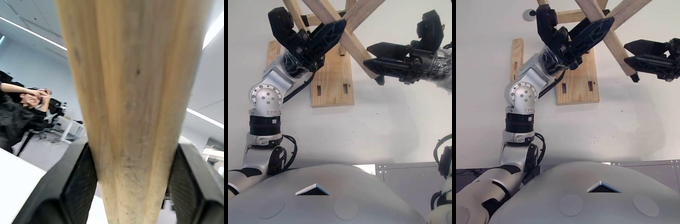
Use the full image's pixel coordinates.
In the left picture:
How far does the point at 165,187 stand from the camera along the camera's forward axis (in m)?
0.078

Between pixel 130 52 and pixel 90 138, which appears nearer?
pixel 130 52

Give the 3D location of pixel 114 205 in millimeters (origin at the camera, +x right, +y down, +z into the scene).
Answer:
(2, 63, 91)

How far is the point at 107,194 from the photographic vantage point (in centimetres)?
8.7

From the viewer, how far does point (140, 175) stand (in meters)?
0.073

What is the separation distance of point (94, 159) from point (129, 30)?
0.060 meters

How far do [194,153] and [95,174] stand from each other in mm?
53

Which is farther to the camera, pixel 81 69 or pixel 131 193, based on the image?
pixel 131 193

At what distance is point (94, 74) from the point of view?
0.056m

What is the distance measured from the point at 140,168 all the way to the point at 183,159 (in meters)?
0.022

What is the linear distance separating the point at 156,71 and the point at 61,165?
2.19 inches

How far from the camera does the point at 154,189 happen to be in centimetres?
7.8

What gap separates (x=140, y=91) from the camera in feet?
0.175

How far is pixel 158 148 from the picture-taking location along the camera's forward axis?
6.5 centimetres

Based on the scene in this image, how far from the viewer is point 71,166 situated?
2.47 inches

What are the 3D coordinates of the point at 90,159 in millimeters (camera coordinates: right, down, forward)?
(-11, 25, 74)
